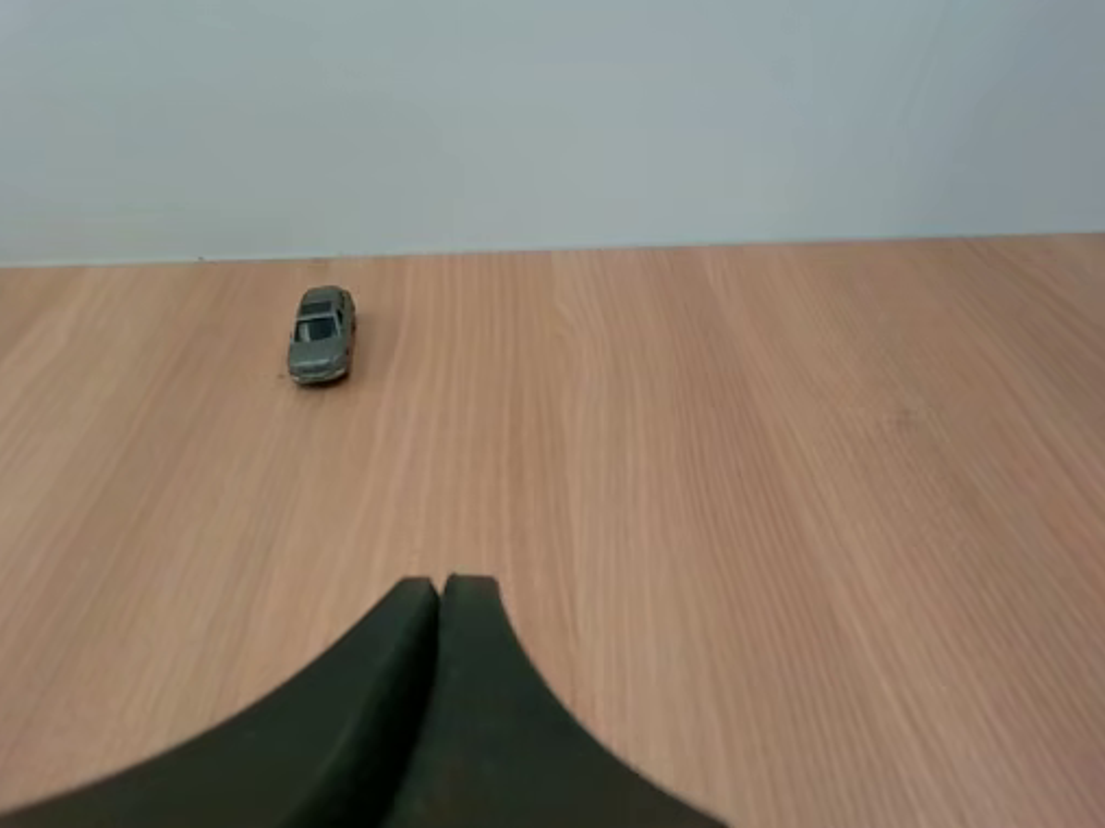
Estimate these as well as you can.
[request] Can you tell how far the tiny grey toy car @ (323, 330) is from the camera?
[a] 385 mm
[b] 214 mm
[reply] a
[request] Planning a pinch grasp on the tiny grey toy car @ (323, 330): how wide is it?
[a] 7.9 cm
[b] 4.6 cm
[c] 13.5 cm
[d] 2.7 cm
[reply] d
